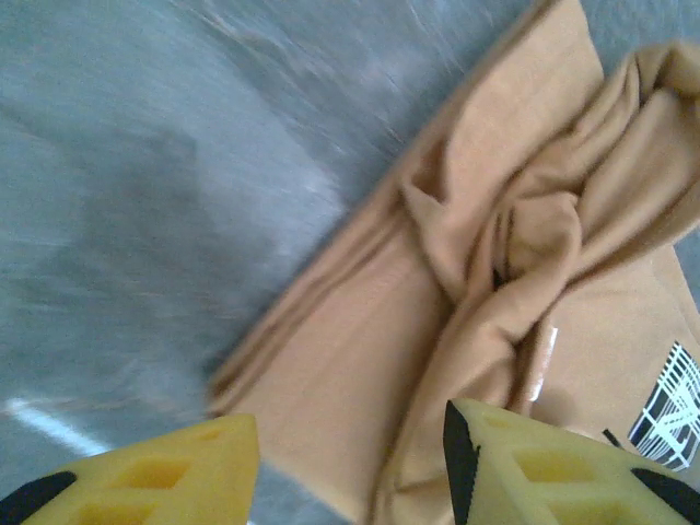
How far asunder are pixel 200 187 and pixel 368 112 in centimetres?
5.8

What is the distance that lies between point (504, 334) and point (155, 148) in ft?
0.408

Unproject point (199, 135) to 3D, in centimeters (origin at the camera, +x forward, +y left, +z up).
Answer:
(12.0, 4.1, 3.6)

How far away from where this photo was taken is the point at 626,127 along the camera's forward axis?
164 mm

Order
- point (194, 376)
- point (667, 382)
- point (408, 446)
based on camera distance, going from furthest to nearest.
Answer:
point (667, 382)
point (408, 446)
point (194, 376)

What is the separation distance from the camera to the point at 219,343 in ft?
0.438

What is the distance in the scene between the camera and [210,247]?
127 mm

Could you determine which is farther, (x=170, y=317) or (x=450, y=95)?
(x=450, y=95)

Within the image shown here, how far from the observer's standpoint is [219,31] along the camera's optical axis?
11.7cm

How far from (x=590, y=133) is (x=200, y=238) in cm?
14.6

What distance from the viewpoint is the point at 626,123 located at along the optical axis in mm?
163

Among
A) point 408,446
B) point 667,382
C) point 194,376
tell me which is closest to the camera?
point 194,376

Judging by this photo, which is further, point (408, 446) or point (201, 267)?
point (408, 446)

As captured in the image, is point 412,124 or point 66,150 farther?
point 412,124

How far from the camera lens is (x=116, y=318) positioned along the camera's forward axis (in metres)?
0.120

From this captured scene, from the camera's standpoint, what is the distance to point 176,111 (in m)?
0.116

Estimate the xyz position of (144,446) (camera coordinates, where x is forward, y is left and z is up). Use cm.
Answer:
(7.0, 3.3, -3.0)

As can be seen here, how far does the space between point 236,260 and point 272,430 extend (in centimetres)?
6.0

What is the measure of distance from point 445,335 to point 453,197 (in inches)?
1.97

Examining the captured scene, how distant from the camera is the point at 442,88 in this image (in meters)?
0.149

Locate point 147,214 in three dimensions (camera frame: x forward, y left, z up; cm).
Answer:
(11.8, 5.4, 1.3)

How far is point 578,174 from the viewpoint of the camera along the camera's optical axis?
0.527ft

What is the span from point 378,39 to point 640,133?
105mm
